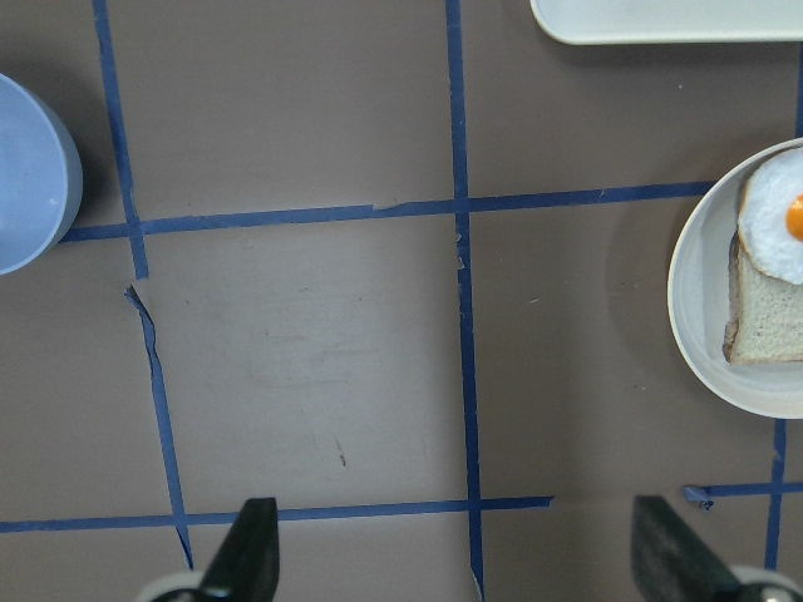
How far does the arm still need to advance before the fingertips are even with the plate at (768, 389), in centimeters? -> Roughly 27.4 cm.
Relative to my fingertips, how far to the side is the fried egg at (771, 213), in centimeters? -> It comes to 23.2 cm to the right.
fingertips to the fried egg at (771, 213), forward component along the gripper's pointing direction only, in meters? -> Close to 0.244 m.
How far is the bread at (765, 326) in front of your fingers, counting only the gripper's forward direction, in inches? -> 10.2 in or so.
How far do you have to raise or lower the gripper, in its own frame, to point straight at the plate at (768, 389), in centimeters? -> Go 3.8 cm down.
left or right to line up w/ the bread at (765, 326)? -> It's right for the bread at (765, 326).
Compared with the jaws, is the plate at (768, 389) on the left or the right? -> right
